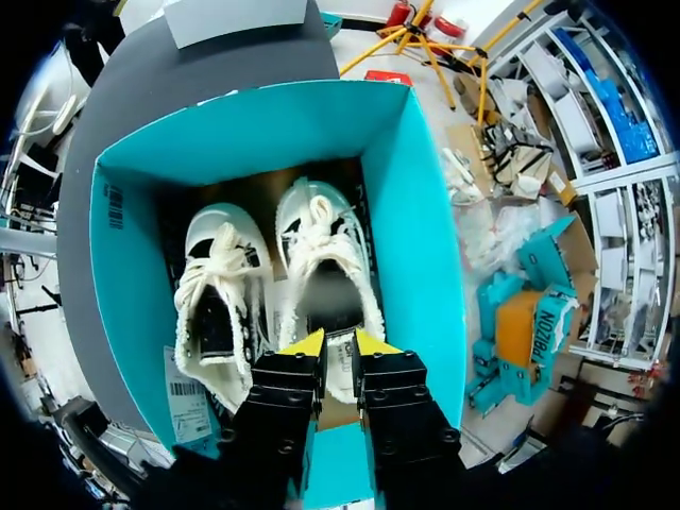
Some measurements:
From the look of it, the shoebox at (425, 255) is 18.4 centimeters from the camera.
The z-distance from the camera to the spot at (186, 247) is 20.1 centimeters.
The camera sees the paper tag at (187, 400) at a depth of 18.3 centimeters.
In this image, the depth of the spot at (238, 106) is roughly 13.1 centimeters.
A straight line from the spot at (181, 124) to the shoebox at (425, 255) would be 23.4 centimeters long.
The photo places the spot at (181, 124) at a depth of 12.4 centimeters.
